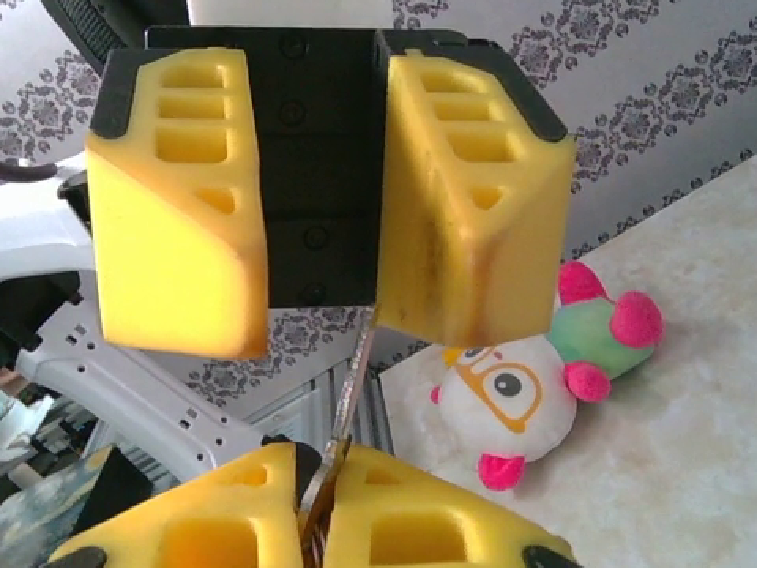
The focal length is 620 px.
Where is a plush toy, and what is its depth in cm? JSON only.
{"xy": [508, 398], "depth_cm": 49.2}
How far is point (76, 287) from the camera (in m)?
0.470
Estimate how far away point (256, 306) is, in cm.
7.7
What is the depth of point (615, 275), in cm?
63.3
